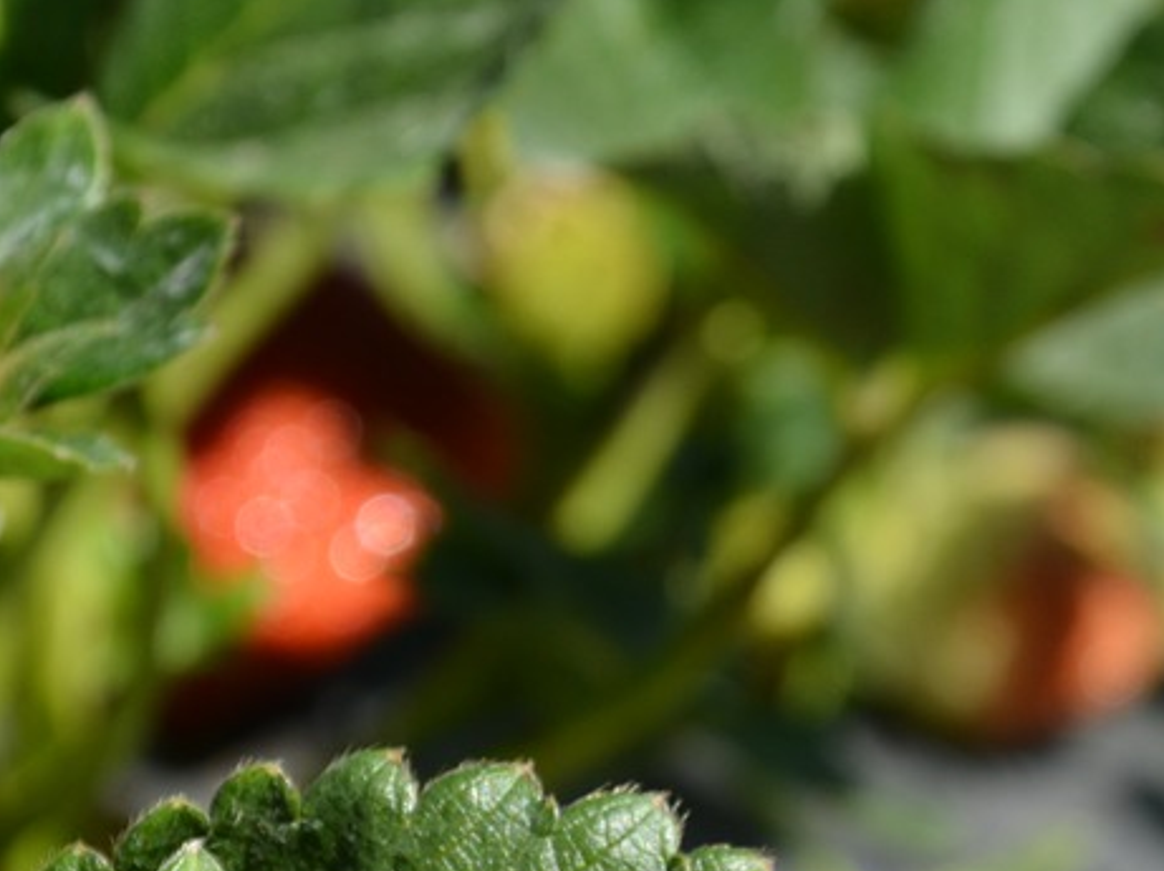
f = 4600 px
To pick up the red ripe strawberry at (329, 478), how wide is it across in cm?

approximately 3.2cm

